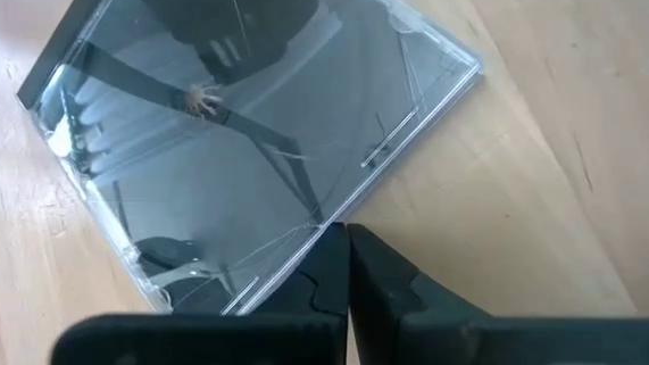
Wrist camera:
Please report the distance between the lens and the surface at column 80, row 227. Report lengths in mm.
139 millimeters
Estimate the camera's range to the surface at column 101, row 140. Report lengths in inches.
5.5 inches
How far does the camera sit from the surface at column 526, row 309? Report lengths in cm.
8.8 centimeters
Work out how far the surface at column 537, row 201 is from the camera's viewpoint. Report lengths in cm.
8.8 centimeters
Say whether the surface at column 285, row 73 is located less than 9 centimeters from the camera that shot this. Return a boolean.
false
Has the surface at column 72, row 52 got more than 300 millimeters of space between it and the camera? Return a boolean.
false
